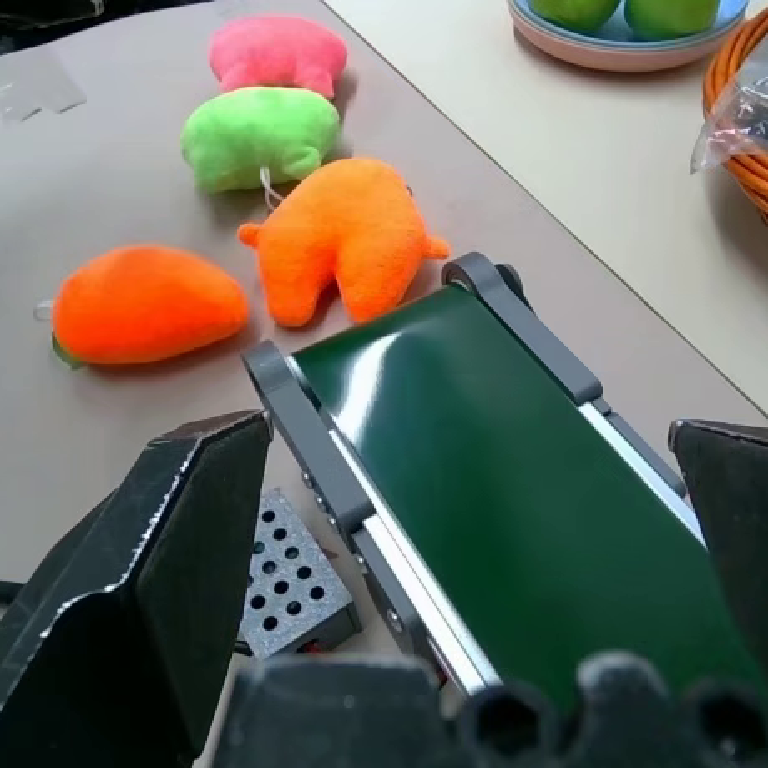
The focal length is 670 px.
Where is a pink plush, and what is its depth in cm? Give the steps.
Location: (279, 50)
Edges: (209, 49), (345, 59)
Span in the image = sqrt((345 - 209)^2 + (59 - 49)^2) = 136 px
Physical span: about 9.6 cm
Distance from the camera = focal length * physical span / span in the image = 670 * 9.6 / 136 = 47.3 cm
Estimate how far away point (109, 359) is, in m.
0.324
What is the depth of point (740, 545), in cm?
8.5
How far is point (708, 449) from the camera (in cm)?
9.3
